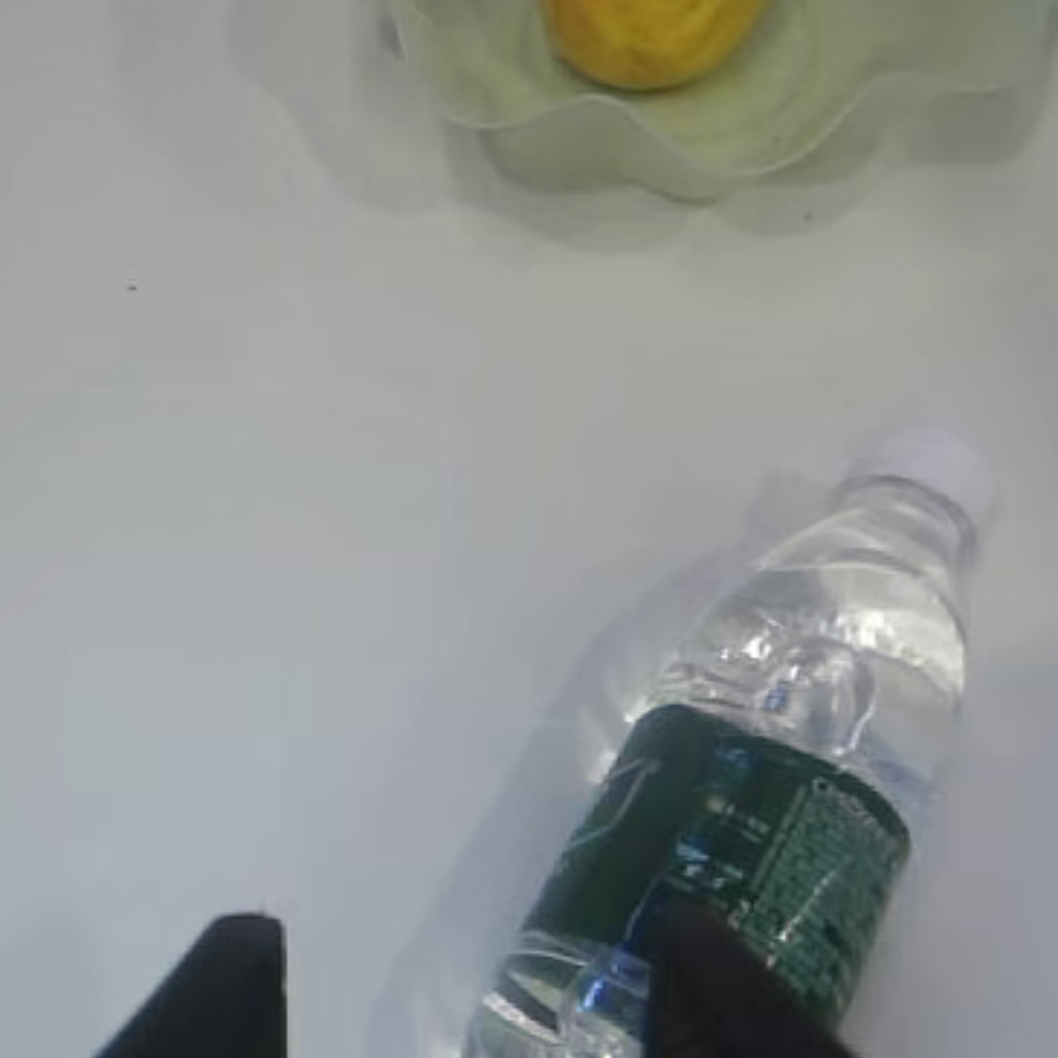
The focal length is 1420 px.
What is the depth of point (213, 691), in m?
0.341
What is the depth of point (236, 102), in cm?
44.0
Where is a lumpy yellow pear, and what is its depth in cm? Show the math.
Pixel: (607, 42)
Edges: (555, 40), (743, 40)
Apparent size = 743 - 555 = 188 px
Real size ≈ 5.4 cm
Depth = focal length × real size / apparent size = 1420 × 5.4 / 188 = 40.8 cm
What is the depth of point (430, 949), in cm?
30.9
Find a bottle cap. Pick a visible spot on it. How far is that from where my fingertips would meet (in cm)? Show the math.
Where the fingertips would meet: pixel (465, 1014), depth ≈ 12.0 cm
Bottle cap: pixel (931, 456), depth ≈ 31.8 cm
Forward = object depth - fingertip depth = 31.8 - 12.0 = 19.8 cm
Right of the fingertips ≈ 10.7 cm
Down from the fingertips ≈ -7.2 cm
Distance = √(forward² + right² + down²) = √(19.8² + 10.7² + (-7.2)²) = 23.6 cm
